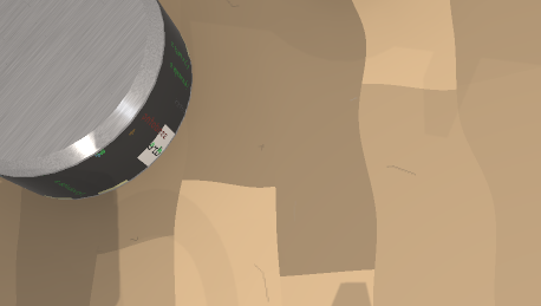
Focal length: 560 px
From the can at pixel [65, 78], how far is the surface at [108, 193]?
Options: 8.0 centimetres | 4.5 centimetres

4.5 centimetres

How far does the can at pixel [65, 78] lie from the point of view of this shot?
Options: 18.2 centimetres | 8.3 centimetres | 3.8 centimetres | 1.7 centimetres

18.2 centimetres

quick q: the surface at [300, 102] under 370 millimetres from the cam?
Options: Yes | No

Yes

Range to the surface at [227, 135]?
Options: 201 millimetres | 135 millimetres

201 millimetres

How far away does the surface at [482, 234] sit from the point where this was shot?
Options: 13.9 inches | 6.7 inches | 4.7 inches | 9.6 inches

6.7 inches

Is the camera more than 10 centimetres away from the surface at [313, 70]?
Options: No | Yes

Yes

